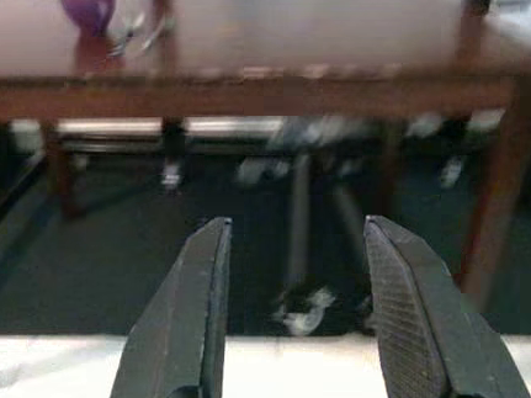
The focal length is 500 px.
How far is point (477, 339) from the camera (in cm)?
7.2
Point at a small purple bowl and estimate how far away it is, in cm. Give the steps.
Pixel: (89, 8)
Endpoints: (65, 11), (113, 11)
Size in pixels = 113 − 65 = 48 px
True size ≈ 7.3 cm
Depth = focal length × true size ÷ size in pixels = 500 × 7.3 ÷ 48 = 76.0 cm
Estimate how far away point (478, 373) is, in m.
0.067
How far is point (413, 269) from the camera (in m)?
0.086
